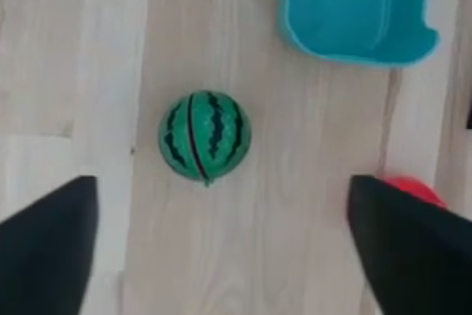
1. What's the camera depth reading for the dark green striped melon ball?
From where the picture was taken, the dark green striped melon ball is about 32.0 centimetres away.
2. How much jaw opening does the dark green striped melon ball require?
To grasp the dark green striped melon ball, the gripper must open about 6.0 centimetres.
